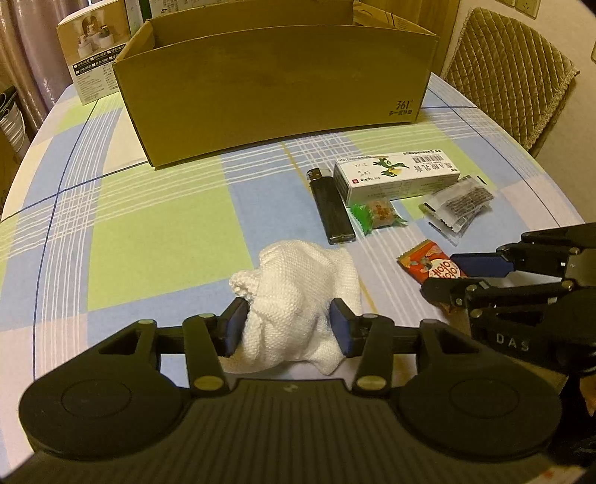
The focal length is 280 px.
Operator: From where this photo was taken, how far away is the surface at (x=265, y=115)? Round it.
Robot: 26 cm
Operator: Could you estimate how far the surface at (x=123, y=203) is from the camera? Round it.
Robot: 25 cm
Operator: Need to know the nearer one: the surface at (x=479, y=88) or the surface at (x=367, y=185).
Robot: the surface at (x=367, y=185)
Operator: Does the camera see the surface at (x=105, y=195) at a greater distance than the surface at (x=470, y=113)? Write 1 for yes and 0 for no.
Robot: 0
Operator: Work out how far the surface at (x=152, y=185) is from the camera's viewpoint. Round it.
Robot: 26 cm
